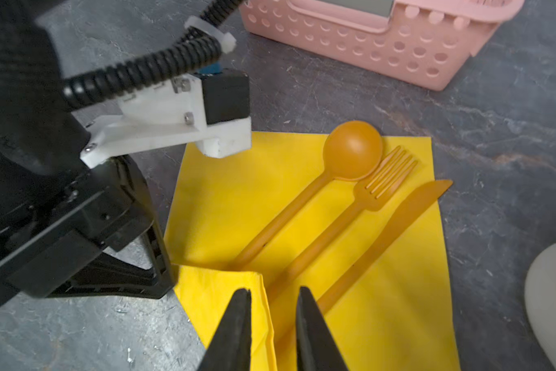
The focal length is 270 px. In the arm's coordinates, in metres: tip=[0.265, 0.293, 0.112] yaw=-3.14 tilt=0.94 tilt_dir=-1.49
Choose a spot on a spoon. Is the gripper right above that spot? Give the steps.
Spoon: pixel (354, 144)
Where the gripper would land: (286, 304)
Gap right in the picture ≈ 0.054 m
Gap up in the picture ≈ 0.099 m
Picture right, in the arm's axes = (cos(yaw), sin(yaw)) = (cos(-3.14), sin(-3.14)) = (-1.000, -0.002)
Picture up, in the arm's axes = (-sin(yaw), cos(yaw)) = (0.002, -1.000)
Move = gap right × picture right + gap up × picture up = 0.054 × (-1.000, -0.002) + 0.099 × (0.002, -1.000) = (-0.054, -0.099) m
Goal = tip + move = (0.265, 0.293) + (-0.054, -0.099) = (0.211, 0.194) m
Distance to move = √((-0.054)² + (-0.099)²) = 0.113 m
Lined up (within 0.02 m)? 0.113 ≥ 0.02, so no
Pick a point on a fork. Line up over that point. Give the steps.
Fork: pixel (374, 191)
Where the gripper would land: (286, 304)
Gap right in the picture ≈ 0.066 m
Gap up in the picture ≈ 0.069 m
Picture right, in the arm's axes = (cos(yaw), sin(yaw)) = (cos(-3.14), sin(-3.14)) = (-1.000, -0.002)
Picture up, in the arm's axes = (-sin(yaw), cos(yaw)) = (0.002, -1.000)
Move = gap right × picture right + gap up × picture up = 0.066 × (-1.000, -0.002) + 0.069 × (0.002, -1.000) = (-0.066, -0.069) m
Goal = tip + move = (0.265, 0.293) + (-0.066, -0.069) = (0.199, 0.224) m
Distance to move = √((-0.066)² + (-0.069)²) = 0.095 m
Lined up before the move (within 0.02 m)? 0.095 ≥ 0.02, so no
